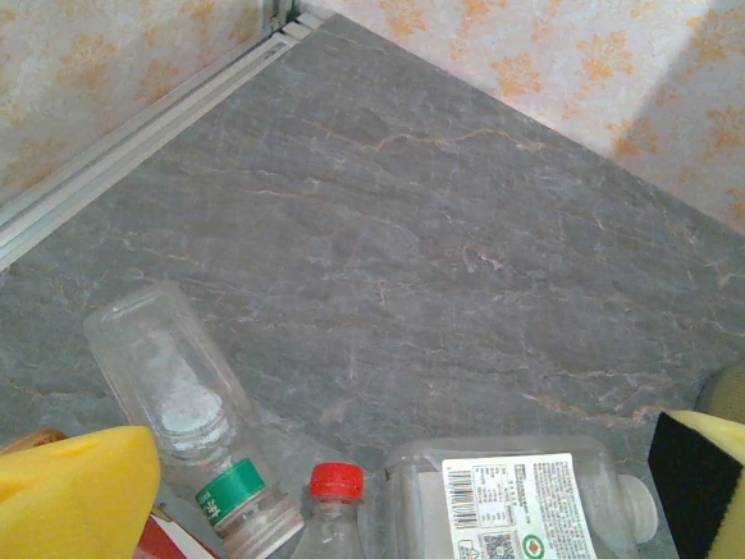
to reach the red-capped bottle @ <332, 534> the gripper should move how much each direction in its frame
[A] left 3.7 centimeters, down 18.3 centimeters, forward 10.8 centimeters
[B] right 3.7 centimeters, up 18.3 centimeters, forward 10.8 centimeters
[C] right 3.7 centimeters, down 18.3 centimeters, forward 10.8 centimeters
[D] left 3.7 centimeters, up 18.3 centimeters, forward 10.8 centimeters

A

